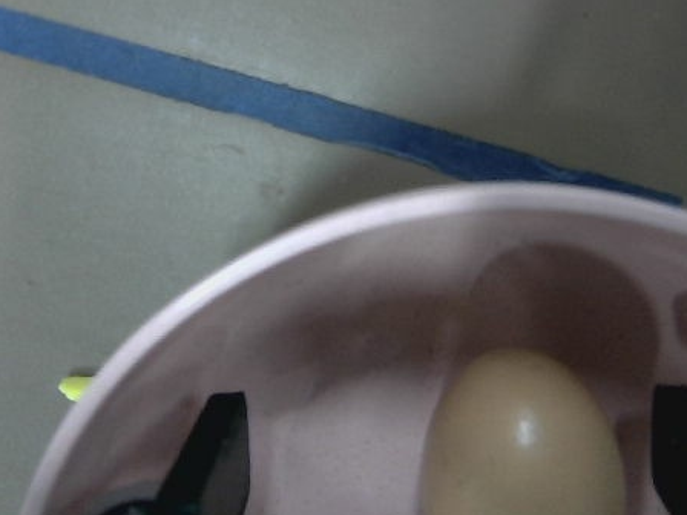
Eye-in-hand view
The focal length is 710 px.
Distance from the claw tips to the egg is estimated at 0.9 in.
